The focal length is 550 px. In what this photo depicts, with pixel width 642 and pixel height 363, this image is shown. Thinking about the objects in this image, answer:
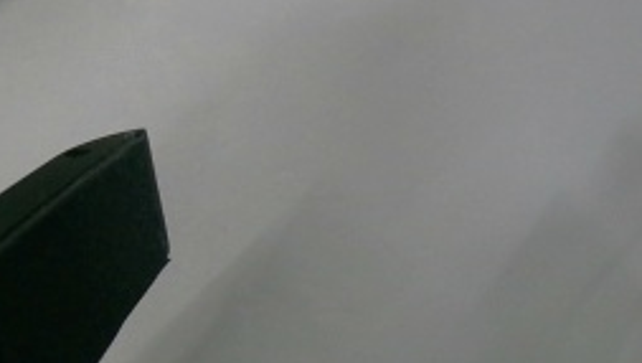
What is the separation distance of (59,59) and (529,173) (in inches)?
4.88

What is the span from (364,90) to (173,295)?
0.063m

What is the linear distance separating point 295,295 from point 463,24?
0.076m

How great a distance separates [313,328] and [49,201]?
60 millimetres

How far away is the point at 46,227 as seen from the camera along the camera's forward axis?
0.068 m

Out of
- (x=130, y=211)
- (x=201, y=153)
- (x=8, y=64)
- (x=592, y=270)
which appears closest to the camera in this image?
(x=130, y=211)

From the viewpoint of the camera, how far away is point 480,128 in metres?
0.121

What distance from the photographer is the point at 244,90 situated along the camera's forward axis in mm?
139

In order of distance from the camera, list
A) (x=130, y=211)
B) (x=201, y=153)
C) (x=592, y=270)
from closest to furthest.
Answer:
(x=130, y=211)
(x=592, y=270)
(x=201, y=153)

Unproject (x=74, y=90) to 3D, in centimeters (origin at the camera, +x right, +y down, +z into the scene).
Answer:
(-6.2, -2.4, 15.0)

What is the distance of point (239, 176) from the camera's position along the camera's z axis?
0.427ft

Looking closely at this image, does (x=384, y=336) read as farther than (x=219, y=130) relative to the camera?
No

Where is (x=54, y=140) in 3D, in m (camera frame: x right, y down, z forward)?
(-0.065, -0.010, 0.145)

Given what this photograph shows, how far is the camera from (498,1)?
132 mm

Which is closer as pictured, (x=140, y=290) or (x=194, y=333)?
(x=140, y=290)

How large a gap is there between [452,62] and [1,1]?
12.9 centimetres

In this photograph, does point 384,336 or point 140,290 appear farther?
point 384,336

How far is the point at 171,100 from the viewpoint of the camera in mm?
142

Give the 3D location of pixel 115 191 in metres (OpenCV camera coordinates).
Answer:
(-0.028, 0.001, 0.081)

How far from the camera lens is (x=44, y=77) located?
0.153 meters

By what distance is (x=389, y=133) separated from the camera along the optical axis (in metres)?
0.126

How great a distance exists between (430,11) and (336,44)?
0.025 meters

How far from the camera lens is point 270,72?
0.456ft
